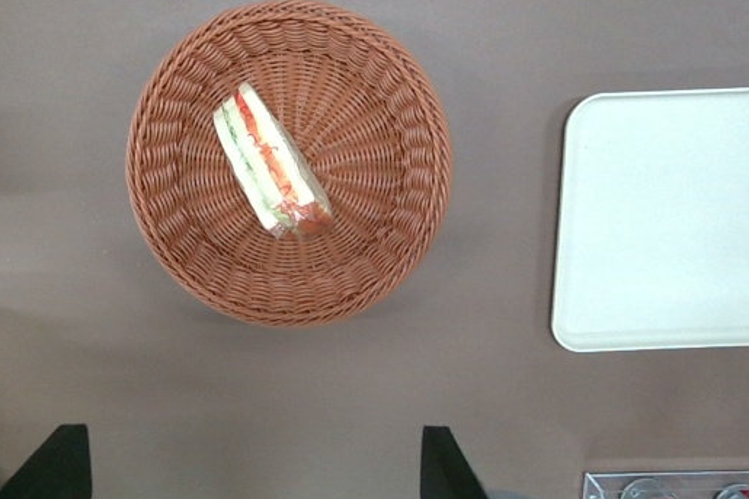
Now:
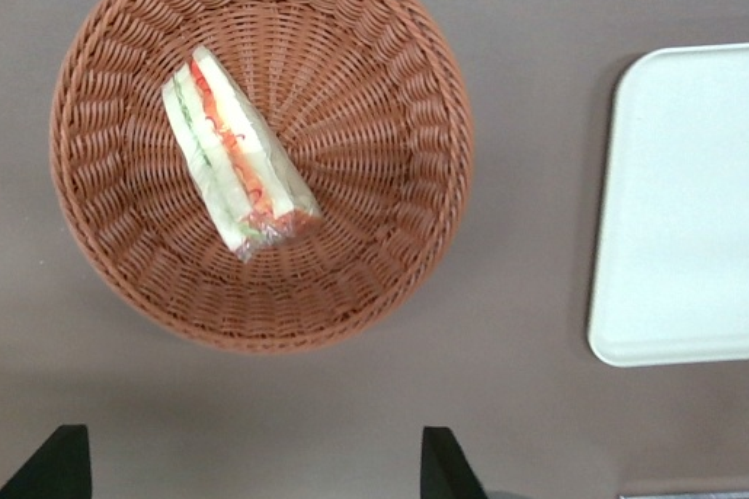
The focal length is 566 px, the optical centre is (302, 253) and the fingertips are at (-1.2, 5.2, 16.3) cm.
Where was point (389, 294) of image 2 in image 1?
[385, 280]
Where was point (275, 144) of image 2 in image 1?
[300, 157]
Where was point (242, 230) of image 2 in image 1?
[275, 215]
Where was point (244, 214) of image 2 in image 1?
[277, 202]
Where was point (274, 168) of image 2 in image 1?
[299, 171]
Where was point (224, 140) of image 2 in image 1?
[262, 150]
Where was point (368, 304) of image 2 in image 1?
[369, 288]
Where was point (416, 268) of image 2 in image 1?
[407, 259]
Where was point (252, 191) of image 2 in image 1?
[283, 187]
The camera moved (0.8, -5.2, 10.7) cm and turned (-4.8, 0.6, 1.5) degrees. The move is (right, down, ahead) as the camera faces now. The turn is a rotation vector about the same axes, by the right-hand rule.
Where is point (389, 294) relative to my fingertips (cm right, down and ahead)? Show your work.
Same point in image 1: (385, 280)
Lens distortion: small
Without the rotation = (385, 280) rotated by (4.8, -0.6, -1.5) degrees = (379, 230)
Shift in y = 230 - 294 = -64 px
Pixels from centre = 230 - 253 = -23 px
Depth = (focal length * move down - pixels from centre * move ahead) / shift = (566 * (-5.2) - (-23) * 10.7) / (-64) = (-2943.2 - (-246.1)) / (-64) = -2697.1 / (-64) = 42.1 cm
Right of the camera = (x - centre x) * depth / focal length = (389 - 302) * 42.1 / 566 = 6.5 cm
Down from the camera = (y - centre y) * depth / focal length = (294 - 253) * 42.1 / 566 = 3.0 cm
Offset = (right, down, depth) - fingertips = (6.5, 3.0, 42.1) - (-1.2, 5.2, 16.3) = (7.7, -2.2, 25.8) cm
Would the fingertips close on that exact spot? no
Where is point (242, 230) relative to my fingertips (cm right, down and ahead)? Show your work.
Same point in image 1: (275, 215)
Lens distortion: small
Without the rotation = (275, 215) rotated by (4.8, -0.6, -1.5) degrees = (267, 168)
Shift in y = 168 - 230 = -62 px
Pixels from centre = 168 - 253 = -85 px
Depth = (focal length * move down - pixels from centre * move ahead) / shift = (566 * (-5.2) - (-85) * 10.7) / (-62) = (-2943.2 - (-909.5)) / (-62) = -2033.7 / (-62) = 32.8 cm
Right of the camera = (x - centre x) * depth / focal length = (242 - 302) * 32.8 / 566 = -3.5 cm
Down from the camera = (y - centre y) * depth / focal length = (230 - 253) * 32.8 / 566 = -1.3 cm
Offset = (right, down, depth) - fingertips = (-3.5, -1.3, 32.8) - (-1.2, 5.2, 16.3) = (-2.3, -6.5, 16.5) cm
Would the fingertips close on that exact spot? no
